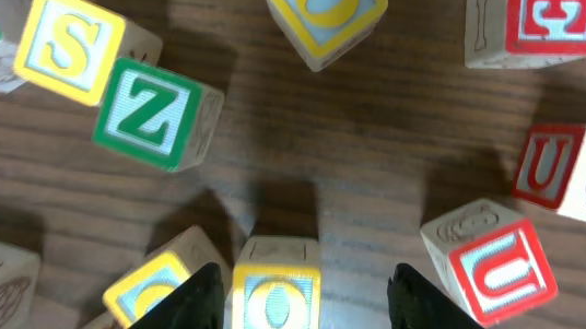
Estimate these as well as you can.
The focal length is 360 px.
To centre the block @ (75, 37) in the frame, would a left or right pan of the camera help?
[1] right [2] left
2
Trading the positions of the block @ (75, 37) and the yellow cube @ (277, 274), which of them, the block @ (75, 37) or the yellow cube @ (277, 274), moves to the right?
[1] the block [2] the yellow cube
1
